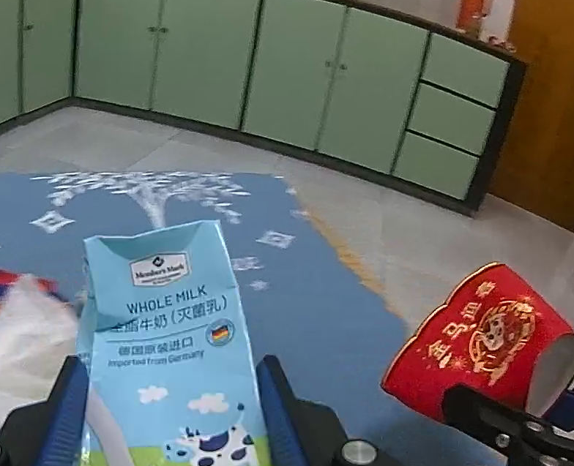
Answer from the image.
Input: farther from camera: the surface at x=106, y=19 than the surface at x=541, y=162? Answer in JSON.
Output: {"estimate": false}
Input: Please compare the surface at x=210, y=87 and the surface at x=496, y=291 and say which is nearer to the camera. Answer in JSON.
Output: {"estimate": "surface at x=496, y=291"}
Input: Give me the depth of the surface at x=70, y=20. In metres, please. Answer in JSON.
Output: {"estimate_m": 1.91}
Input: Find the distance between the surface at x=519, y=451 and the camera. In metres, please. Answer in JSON.
Output: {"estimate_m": 0.13}
Input: Estimate the distance between the camera and the surface at x=280, y=265. In metres, please. Answer in JSON.
Output: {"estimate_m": 0.36}
Input: Give an estimate of the distance between the surface at x=106, y=19 and the surface at x=519, y=451. In metres, please. Answer in JSON.
Output: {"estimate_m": 2.33}
